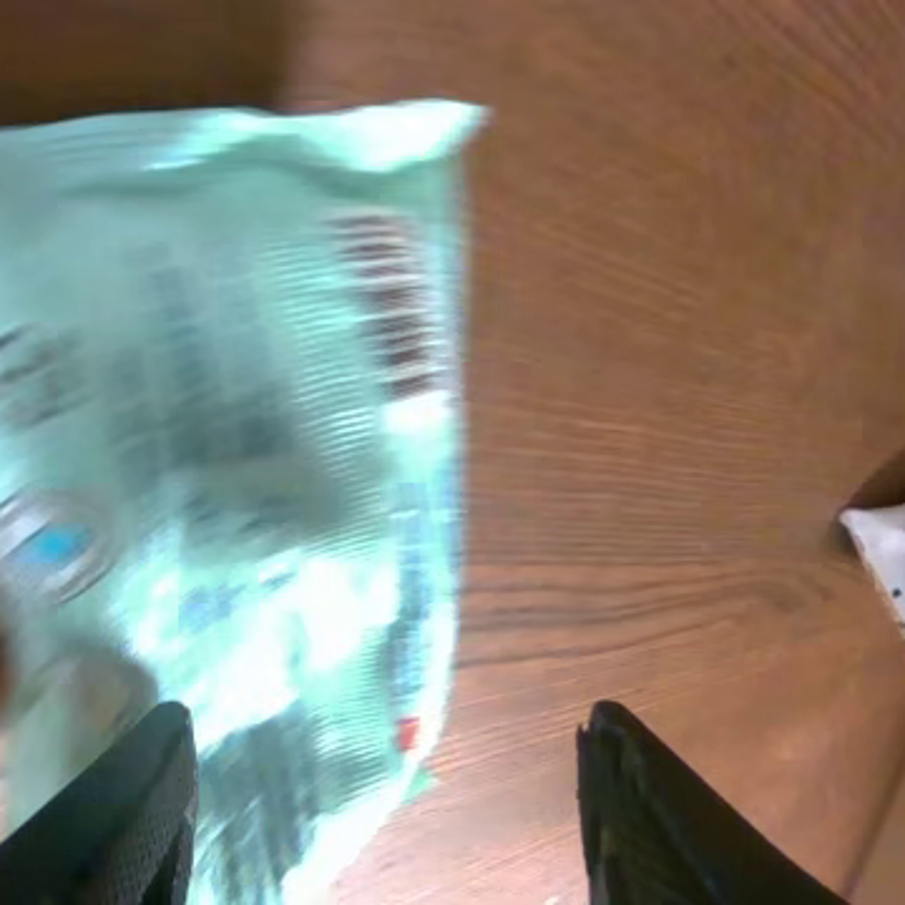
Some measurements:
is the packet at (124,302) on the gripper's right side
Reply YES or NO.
NO.

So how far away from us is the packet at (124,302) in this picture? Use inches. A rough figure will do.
Around 4 inches.

